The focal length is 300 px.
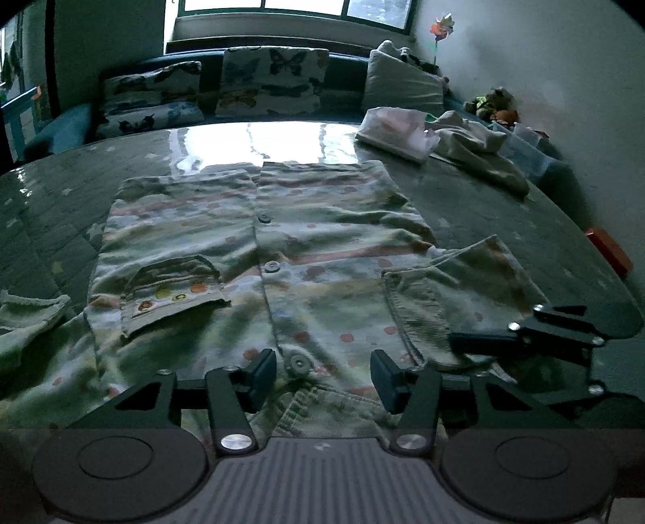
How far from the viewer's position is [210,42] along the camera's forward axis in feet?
4.522

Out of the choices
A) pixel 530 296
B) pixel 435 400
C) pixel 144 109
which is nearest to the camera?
pixel 435 400

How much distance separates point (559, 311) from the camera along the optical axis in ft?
0.518

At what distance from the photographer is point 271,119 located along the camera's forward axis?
1423 millimetres

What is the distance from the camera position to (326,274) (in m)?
0.242

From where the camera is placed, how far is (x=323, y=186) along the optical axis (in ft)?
1.112

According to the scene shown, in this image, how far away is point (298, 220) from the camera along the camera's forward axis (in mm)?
287

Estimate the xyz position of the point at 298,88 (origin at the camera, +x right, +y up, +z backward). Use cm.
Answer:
(-14.7, 111.0, -144.7)

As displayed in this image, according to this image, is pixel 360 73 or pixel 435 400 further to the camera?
pixel 360 73

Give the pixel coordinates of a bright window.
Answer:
[290,5]

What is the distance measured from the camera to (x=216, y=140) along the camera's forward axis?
40.0cm

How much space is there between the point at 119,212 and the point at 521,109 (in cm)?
208.3

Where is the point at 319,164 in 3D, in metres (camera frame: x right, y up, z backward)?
(-0.006, 0.154, -0.366)

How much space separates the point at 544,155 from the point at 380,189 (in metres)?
1.413

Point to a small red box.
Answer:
[608,250]

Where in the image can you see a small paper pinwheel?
[441,26]

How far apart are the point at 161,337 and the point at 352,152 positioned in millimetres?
378

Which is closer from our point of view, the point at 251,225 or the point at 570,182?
the point at 251,225

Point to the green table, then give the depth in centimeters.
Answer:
[503,210], 39.3 centimeters

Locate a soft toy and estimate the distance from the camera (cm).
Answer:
(489, 100), 147.7 cm

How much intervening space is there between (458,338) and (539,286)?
0.568ft

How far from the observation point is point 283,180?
0.332 m

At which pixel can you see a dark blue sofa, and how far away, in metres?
(346,68), 1.514 metres
